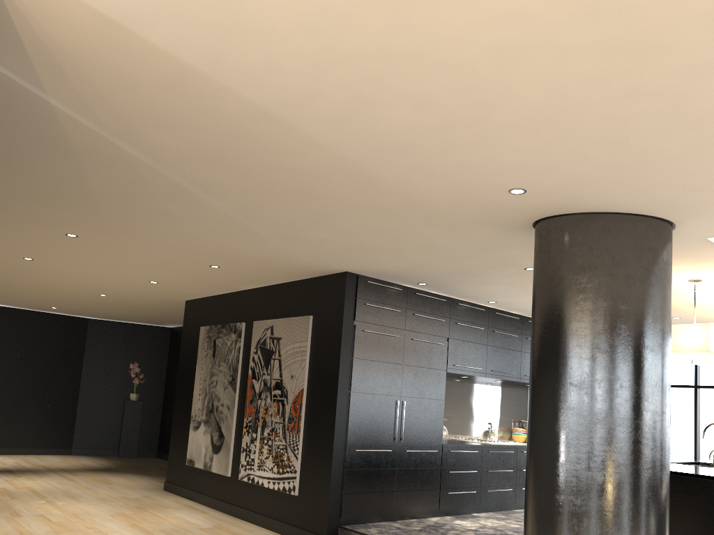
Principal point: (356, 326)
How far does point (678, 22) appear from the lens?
2026 mm

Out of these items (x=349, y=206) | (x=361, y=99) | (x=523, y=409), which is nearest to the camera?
(x=361, y=99)

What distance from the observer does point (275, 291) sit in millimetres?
7202

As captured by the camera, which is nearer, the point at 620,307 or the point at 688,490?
the point at 620,307

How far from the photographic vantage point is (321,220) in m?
4.54

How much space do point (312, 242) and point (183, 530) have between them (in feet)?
10.9

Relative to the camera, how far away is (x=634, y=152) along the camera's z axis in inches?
119

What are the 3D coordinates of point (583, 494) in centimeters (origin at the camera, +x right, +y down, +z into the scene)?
(137, 102, 372)

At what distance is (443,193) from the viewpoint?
3.78m

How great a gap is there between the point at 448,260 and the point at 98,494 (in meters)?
5.62

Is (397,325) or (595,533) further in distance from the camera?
(397,325)

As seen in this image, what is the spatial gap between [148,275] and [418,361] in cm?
334

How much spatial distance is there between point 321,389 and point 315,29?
4.40m

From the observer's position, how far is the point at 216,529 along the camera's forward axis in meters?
6.48

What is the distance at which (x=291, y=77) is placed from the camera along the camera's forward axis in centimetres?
255

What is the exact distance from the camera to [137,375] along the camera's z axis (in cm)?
1274

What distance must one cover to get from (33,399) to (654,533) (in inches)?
445

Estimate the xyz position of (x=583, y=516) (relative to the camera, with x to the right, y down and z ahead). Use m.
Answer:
(1.37, 1.14, 3.70)

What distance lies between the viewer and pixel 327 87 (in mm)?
2612

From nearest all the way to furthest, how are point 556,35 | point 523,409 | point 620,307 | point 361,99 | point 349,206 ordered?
point 556,35 < point 361,99 < point 620,307 < point 349,206 < point 523,409

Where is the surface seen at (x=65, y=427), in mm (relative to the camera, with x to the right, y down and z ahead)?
(-5716, 1984, 12086)

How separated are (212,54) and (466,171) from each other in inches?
60.9

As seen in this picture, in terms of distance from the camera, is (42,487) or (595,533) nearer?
(595,533)
